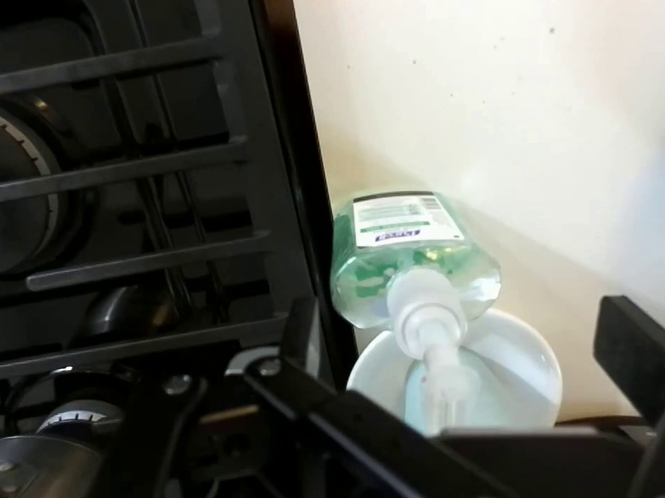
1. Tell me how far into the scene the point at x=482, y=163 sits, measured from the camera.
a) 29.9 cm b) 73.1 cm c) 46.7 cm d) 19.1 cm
a)
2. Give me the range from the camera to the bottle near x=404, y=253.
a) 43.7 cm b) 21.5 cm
b)
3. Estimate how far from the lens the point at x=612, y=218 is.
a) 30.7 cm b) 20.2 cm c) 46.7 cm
a)
